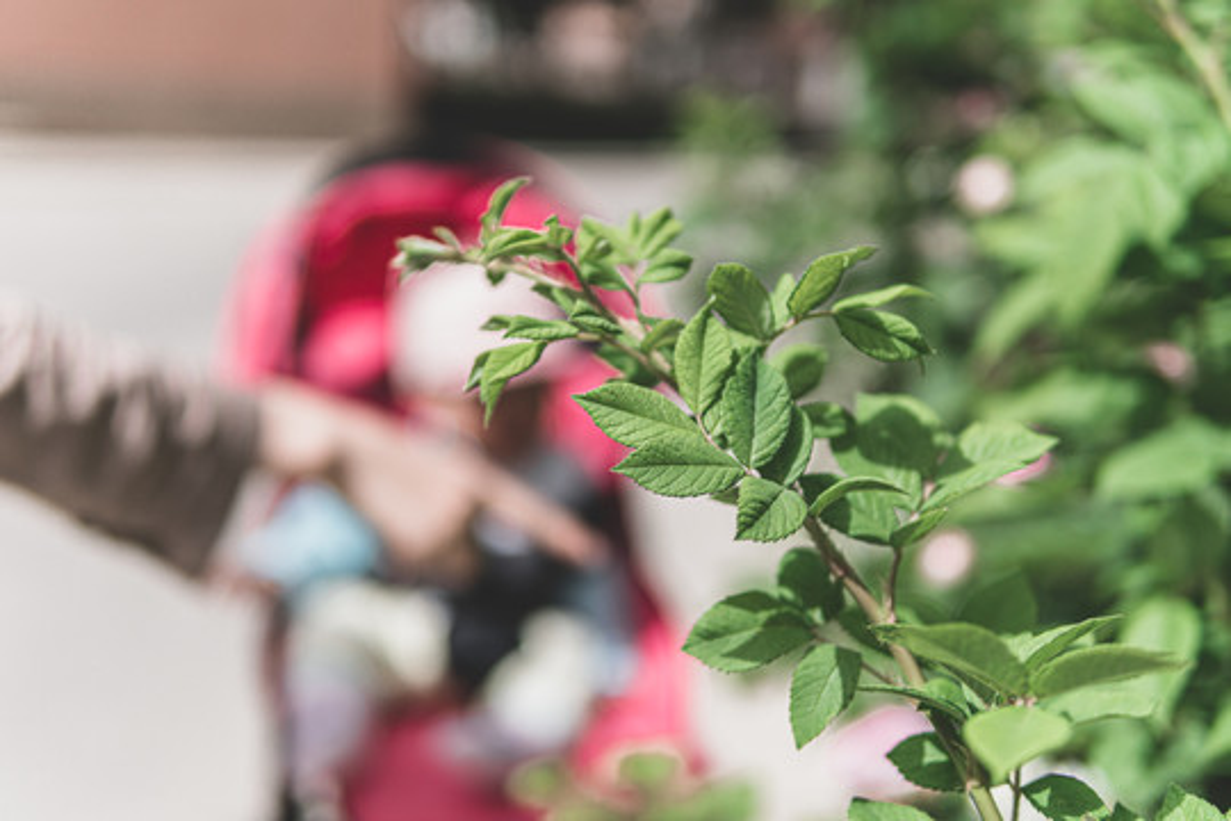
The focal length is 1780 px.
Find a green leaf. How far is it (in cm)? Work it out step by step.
Location: (963, 653)
Endpoints: (876, 628), (1029, 680)
Size in the image = sqrt((1029 - 876)^2 + (680 - 628)^2) = 162 px
True size: about 5.3 cm
Depth = focal length * true size / size in the image = 1780 * 5.3 / 162 = 58.2 cm
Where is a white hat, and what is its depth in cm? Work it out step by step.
Location: (459, 324)
Endpoints: (395, 340), (557, 309)
Size in the image = sqrt((557 - 395)^2 + (340 - 309)^2) = 165 px
True size: about 14.8 cm
Depth = focal length * true size / size in the image = 1780 * 14.8 / 165 = 159.7 cm
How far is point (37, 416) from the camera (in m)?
0.92
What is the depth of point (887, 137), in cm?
152.1
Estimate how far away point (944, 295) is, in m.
1.38
